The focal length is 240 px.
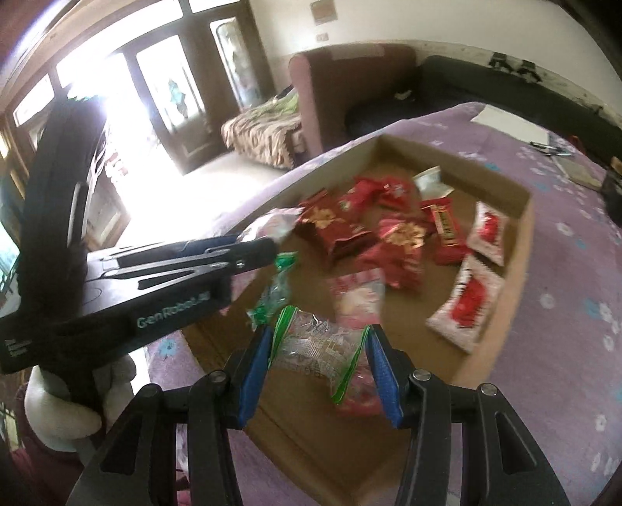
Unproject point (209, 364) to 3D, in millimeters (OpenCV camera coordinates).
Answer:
(-66, 60, 128)

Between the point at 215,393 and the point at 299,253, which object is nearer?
the point at 215,393

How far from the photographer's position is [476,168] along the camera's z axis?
0.196 m

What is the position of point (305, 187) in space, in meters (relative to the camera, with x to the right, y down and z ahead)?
(-0.011, -0.080, 0.230)

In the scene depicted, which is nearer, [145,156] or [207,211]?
[207,211]

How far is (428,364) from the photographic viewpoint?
0.131 m

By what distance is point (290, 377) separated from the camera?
0.144 m

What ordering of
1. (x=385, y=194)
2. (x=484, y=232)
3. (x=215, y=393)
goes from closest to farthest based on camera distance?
(x=215, y=393) → (x=484, y=232) → (x=385, y=194)

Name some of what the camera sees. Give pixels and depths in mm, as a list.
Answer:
- shallow cardboard box (522,249): 135 mm

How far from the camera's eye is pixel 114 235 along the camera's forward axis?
1.981 meters

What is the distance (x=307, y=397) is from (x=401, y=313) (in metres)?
0.084

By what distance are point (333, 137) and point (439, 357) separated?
4.537 feet

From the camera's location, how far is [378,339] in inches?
4.00

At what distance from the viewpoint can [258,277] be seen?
19.7 cm

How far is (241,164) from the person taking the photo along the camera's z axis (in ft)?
6.821

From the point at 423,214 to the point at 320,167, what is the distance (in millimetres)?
112

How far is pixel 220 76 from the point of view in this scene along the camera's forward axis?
197.2 centimetres

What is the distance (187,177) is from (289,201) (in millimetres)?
2729
